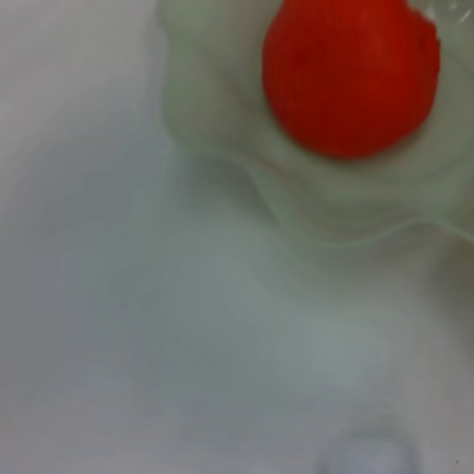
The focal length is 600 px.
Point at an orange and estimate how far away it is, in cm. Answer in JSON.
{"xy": [349, 74], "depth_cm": 24.5}
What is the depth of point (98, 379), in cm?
25.1
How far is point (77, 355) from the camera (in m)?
0.256
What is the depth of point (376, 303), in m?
0.257
